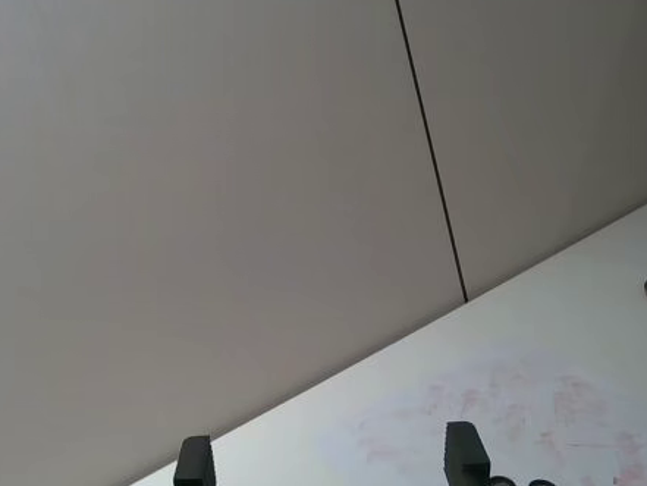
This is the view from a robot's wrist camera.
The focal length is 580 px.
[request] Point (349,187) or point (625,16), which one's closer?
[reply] Point (349,187)
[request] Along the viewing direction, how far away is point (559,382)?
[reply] ~464 millimeters
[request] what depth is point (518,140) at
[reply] ~662 millimeters
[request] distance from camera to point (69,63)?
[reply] ~429 millimeters
